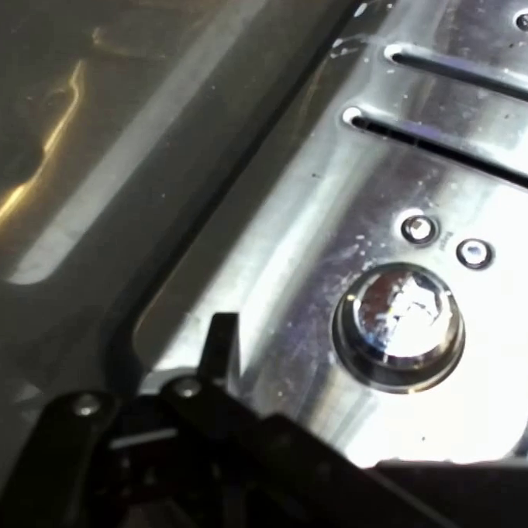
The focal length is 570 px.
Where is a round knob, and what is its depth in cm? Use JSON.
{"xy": [398, 319], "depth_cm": 17.2}
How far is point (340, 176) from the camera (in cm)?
20.6
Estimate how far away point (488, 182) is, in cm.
19.6
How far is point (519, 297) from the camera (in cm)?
17.7
